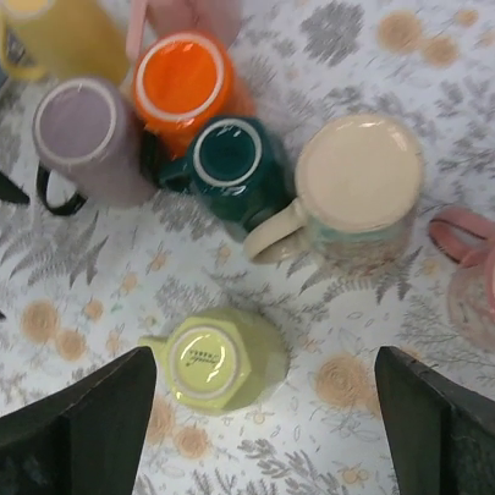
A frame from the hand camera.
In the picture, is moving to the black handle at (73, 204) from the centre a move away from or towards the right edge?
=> away from
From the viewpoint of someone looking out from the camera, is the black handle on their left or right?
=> left
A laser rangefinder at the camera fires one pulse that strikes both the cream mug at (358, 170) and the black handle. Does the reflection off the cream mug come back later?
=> no
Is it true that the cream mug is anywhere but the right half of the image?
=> no
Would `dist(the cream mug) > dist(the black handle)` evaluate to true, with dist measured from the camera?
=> no
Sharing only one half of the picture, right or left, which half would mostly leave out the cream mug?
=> left
